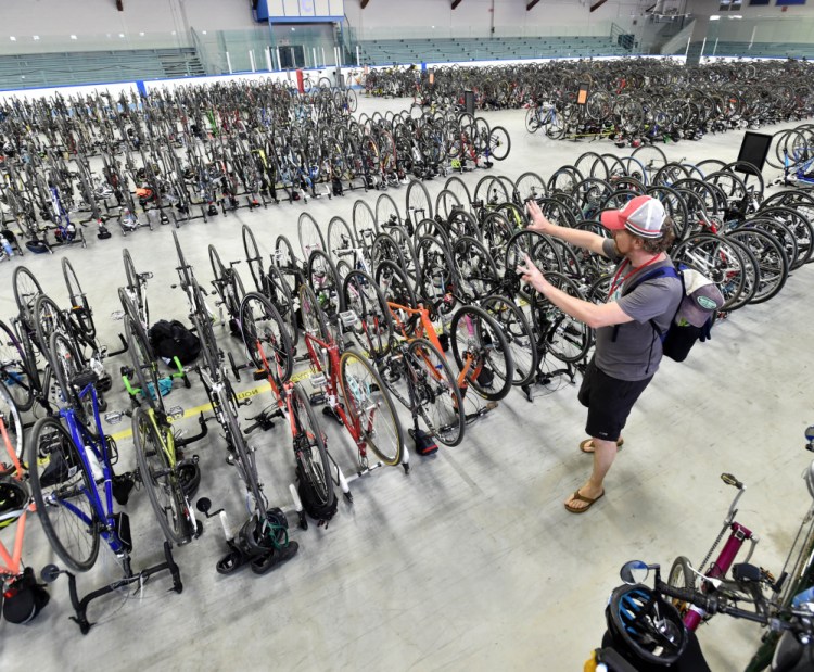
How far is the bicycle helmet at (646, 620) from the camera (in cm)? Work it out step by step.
Edges: (611, 592), (682, 655)
Actual size ~ 25.9 cm
Size in the image = sqrt((682 - 611)**2 + (655 - 592)**2) = 95 px
Focal length ~ 480 px
Depth = focal length * actual size / size in the image = 480 * 25.9 / 95 = 130.9 cm
